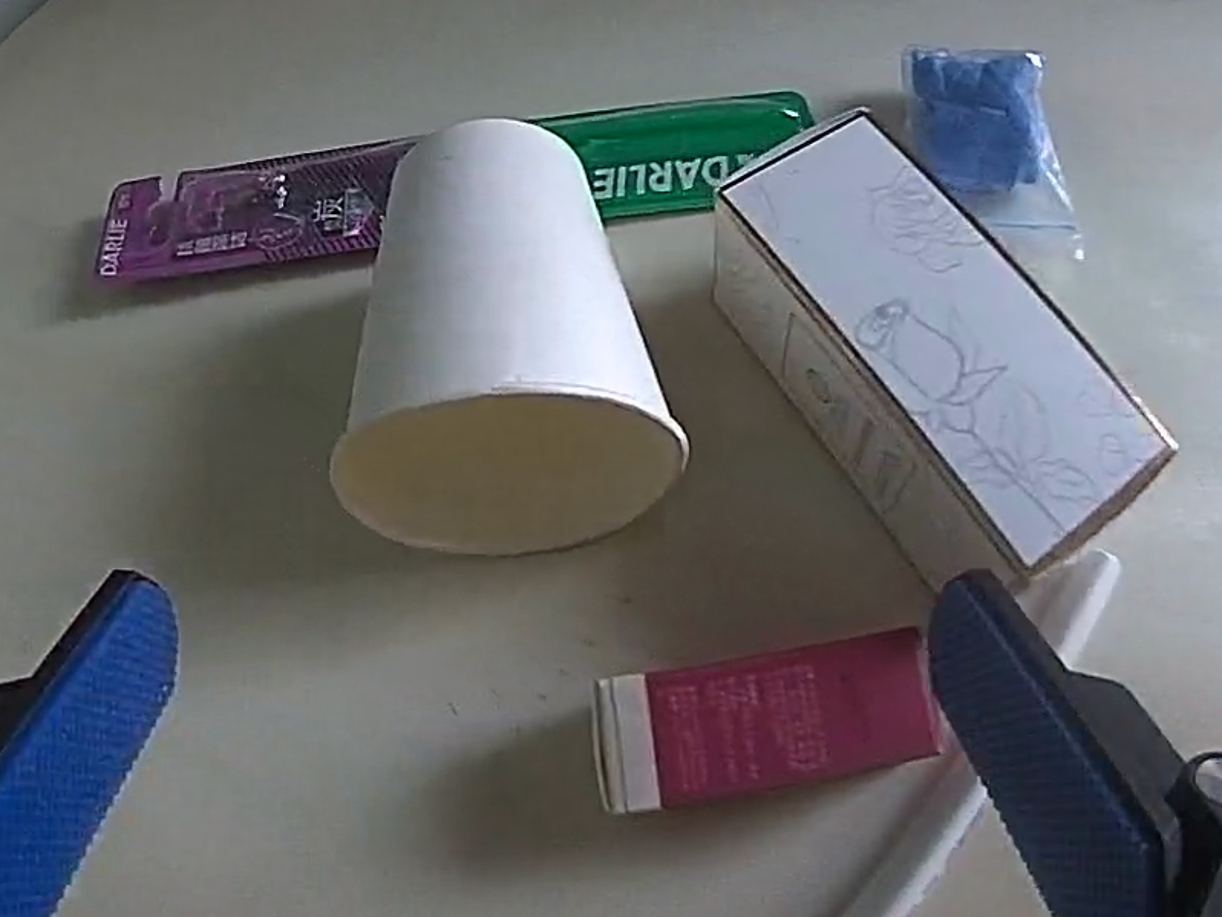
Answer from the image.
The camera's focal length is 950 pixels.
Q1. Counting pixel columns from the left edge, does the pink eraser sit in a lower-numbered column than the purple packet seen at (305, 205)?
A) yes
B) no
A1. B)

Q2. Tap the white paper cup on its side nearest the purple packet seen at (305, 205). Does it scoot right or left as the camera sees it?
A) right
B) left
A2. A)

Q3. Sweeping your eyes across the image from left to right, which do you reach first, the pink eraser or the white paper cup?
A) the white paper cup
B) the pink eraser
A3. A)

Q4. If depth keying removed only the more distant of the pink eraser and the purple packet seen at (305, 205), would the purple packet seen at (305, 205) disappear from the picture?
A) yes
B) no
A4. A)

